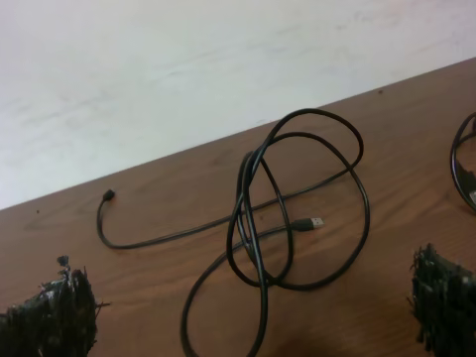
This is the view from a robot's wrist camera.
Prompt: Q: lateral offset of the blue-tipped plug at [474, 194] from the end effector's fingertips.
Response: Right 231 mm

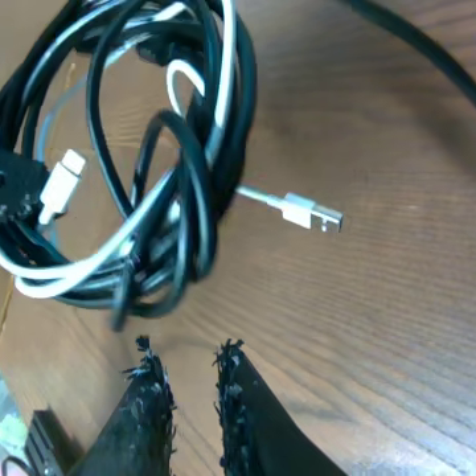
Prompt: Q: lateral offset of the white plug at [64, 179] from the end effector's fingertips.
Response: Left 42 mm

